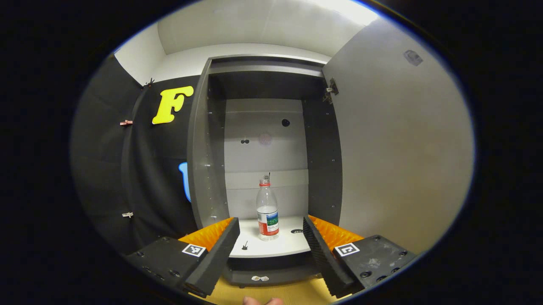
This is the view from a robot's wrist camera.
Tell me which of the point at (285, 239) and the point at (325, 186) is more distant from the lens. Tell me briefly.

I think the point at (325, 186).

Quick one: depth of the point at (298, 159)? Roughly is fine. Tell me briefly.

The camera is 58 cm from the point at (298, 159).

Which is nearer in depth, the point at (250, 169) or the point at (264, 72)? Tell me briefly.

The closer one is the point at (264, 72).

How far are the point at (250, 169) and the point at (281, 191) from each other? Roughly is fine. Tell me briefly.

About 17 cm, straight-line.

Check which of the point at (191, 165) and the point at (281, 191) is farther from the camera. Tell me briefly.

Probably the point at (281, 191).

